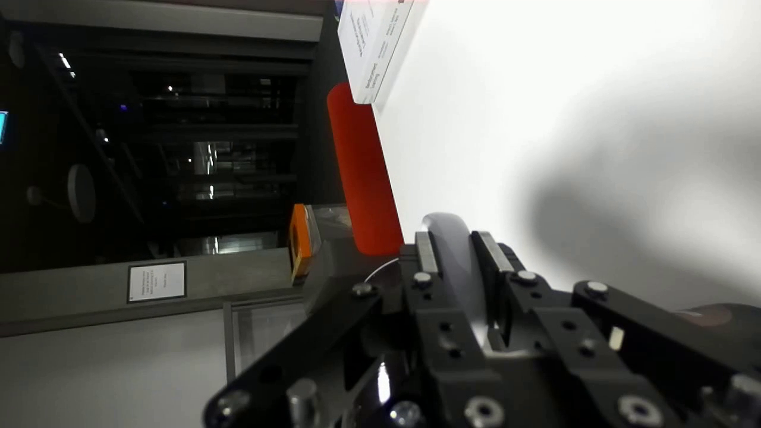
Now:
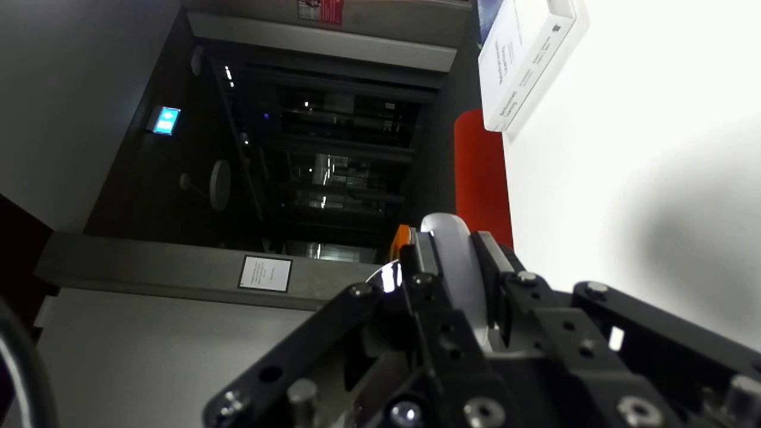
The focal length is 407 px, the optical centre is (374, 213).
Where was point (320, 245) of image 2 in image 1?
[216, 238]
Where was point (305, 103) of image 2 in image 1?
[169, 88]
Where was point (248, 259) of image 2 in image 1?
[134, 270]
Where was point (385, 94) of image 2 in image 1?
[257, 69]
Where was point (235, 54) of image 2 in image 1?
[67, 39]
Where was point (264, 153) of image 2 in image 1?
[130, 149]
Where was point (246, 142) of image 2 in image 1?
[106, 140]
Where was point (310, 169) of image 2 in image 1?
[189, 159]
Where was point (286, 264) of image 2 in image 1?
[180, 266]
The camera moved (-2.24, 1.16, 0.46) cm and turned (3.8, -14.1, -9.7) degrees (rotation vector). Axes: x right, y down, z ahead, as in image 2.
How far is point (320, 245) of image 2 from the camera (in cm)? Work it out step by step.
In image 1: (216, 238)
Lens distortion: small
Without the rotation = (216, 238) rotated by (-3.8, 14.1, 9.7) degrees = (318, 246)
Parallax in x = 318 - 320 = -2 px, too small to triangulate
Depth ≈ 644.4 cm
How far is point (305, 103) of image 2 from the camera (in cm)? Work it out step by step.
In image 1: (169, 88)
Lens distortion: small
Without the rotation = (169, 88) rotated by (-3.8, 14.1, 9.7) degrees = (304, 104)
Parallax in x = 304 - 305 = -1 px, too small to triangulate
Depth ≈ 522.5 cm
